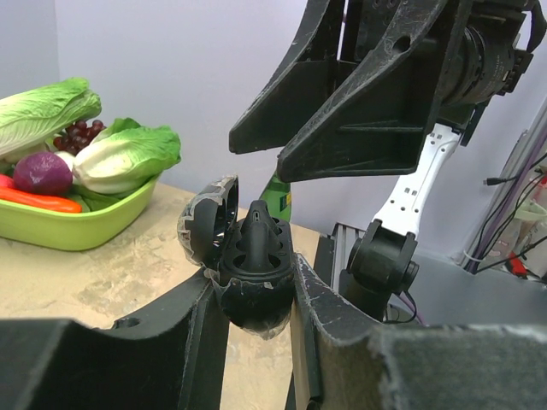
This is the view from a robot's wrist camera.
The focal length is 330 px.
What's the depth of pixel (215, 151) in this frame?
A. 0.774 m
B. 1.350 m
A.
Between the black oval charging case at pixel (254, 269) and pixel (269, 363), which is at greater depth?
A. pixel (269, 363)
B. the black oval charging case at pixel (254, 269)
A.
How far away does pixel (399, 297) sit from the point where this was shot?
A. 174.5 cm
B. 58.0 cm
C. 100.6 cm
B.
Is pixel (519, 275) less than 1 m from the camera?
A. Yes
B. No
A.
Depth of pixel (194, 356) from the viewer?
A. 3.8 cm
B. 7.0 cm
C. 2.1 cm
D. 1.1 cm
B.
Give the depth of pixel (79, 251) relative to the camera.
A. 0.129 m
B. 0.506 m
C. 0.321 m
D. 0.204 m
B.
